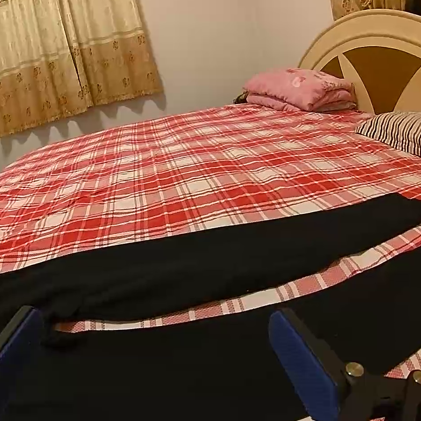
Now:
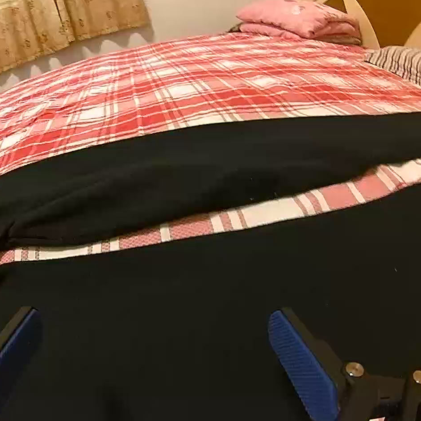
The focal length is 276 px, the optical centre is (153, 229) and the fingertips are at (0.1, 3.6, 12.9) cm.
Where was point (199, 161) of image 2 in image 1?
[214, 264]
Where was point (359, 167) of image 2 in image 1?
[327, 260]
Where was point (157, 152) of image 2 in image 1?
[183, 254]
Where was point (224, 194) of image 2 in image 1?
[230, 290]
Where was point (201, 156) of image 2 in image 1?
[215, 259]
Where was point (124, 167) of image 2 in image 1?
[161, 265]
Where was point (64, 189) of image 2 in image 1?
[118, 280]
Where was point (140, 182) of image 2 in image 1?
[175, 280]
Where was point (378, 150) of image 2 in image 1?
[346, 242]
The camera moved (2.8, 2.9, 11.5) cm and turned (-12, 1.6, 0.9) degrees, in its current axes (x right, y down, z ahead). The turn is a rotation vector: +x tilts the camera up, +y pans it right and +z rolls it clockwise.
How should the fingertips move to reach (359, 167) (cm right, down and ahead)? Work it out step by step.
Same point in image 1: (327, 260)
Lens distortion: too large to triangulate
Estimated depth ≈ 19.2 cm
Right of the camera ≈ 18.6 cm
Down from the camera ≈ -5.6 cm
From the fingertips = (right, down, depth) - fingertips = (18.6, -5.6, 19.2) - (0.1, 3.6, 12.9) = (18.5, -9.2, 6.3) cm
Between the fingers? no
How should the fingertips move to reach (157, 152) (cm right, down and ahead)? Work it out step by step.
Same point in image 1: (183, 254)
Lens distortion: small
Corrected for the turn = (183, 254) rotated by (12, -1.6, -0.9) degrees = (175, 196)
Disparity in y = 196 - 152 = 44 px
Pixels from centre = 196 - 229 = -33 px
Depth = (focal length × move down - pixels from centre × move ahead) / disparity = (276 × 2.9 - (-33) × 11.5) / 44 = (800.4 - (-379.5)) / 44 = 1179.9 / 44 = 26.8 cm
Right of the camera ≈ 0.4 cm
Down from the camera ≈ -7.7 cm
From the fingertips = (right, down, depth) - fingertips = (0.4, -7.7, 26.8) - (0.1, 3.6, 12.9) = (0.3, -11.3, 13.9) cm
Between the fingers? no
